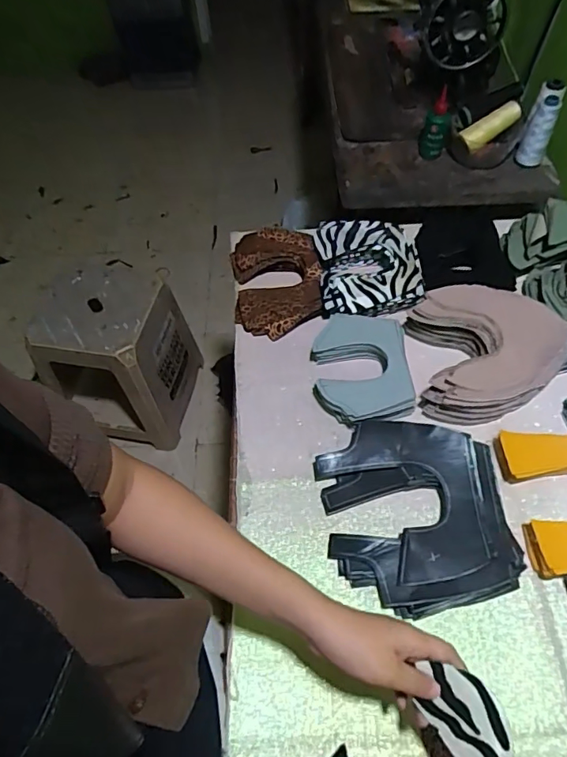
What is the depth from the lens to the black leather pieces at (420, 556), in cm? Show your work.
Edges: (328, 553), (524, 553)
Physical span across the view ≈ 21.7 cm
Apparent span = 524 - 328 = 196 px
Focal length ≈ 500 px
Depth = focal length * physical span / apparent span = 500 * 21.7 / 196 = 55.4 cm
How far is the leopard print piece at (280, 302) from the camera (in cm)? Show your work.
Edges: (274, 227), (274, 341)
Physical span across the view ≈ 17.0 cm
Apparent span = 341 - 227 = 114 px
Depth = focal length * physical span / apparent span = 500 * 17.0 / 114 = 74.6 cm
